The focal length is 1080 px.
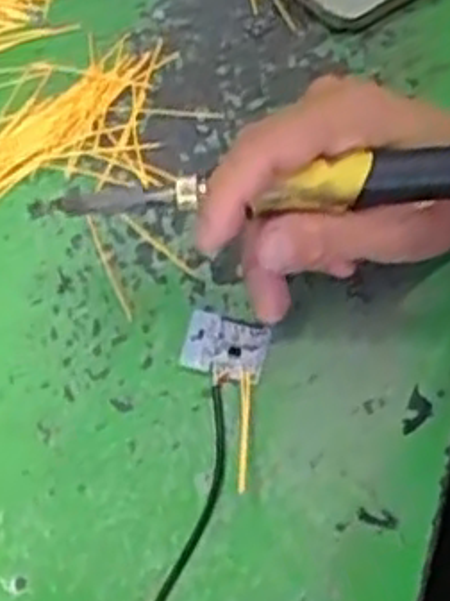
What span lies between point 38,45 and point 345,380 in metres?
0.20

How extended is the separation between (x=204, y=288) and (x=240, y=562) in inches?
4.30

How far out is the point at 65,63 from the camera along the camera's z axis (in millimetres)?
464

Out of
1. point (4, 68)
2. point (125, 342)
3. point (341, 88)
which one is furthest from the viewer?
point (4, 68)

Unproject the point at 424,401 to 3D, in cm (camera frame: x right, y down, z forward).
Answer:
(7.8, 4.0, 42.0)

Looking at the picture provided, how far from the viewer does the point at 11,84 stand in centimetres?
46.2

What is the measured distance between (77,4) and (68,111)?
0.05m

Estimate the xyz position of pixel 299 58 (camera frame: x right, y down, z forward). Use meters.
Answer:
(0.032, -0.105, 0.475)

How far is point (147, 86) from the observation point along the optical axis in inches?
18.21

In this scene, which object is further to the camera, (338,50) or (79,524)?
(338,50)

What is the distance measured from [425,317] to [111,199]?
0.14 m

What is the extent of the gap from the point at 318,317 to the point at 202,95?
11.1 centimetres

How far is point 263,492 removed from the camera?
40.3cm

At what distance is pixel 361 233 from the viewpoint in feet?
1.25

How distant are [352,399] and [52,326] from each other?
4.78 inches

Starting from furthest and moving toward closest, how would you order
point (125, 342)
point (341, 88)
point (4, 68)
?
point (4, 68)
point (125, 342)
point (341, 88)

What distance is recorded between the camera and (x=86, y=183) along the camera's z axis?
446 mm

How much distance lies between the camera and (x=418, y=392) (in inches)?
16.59

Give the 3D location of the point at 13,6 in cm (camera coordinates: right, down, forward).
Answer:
(-9.2, -12.7, 47.3)

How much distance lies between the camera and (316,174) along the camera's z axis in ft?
1.21

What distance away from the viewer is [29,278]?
431mm

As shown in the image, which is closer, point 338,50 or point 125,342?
point 125,342

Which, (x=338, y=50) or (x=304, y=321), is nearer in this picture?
(x=304, y=321)
